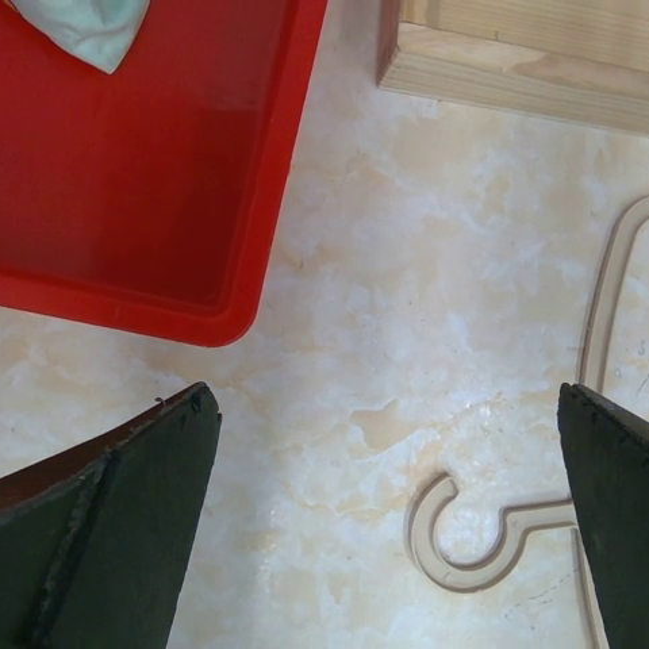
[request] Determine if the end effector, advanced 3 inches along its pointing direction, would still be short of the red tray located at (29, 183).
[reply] yes
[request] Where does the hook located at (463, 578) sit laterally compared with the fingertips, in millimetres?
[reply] right by 48 millimetres
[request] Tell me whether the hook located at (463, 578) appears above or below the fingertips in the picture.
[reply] below
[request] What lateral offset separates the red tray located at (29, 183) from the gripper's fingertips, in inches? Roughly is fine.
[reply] left by 8 inches
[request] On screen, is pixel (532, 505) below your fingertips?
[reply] yes
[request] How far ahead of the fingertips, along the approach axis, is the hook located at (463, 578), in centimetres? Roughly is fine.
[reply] 3 centimetres
